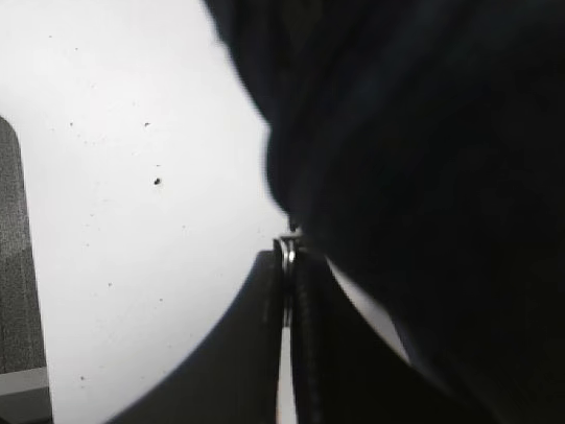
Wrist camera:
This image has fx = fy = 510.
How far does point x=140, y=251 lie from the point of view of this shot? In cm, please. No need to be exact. 22 cm
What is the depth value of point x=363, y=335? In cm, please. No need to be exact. 8 cm
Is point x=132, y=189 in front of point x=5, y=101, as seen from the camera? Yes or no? Yes
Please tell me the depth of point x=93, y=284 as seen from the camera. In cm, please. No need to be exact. 22 cm
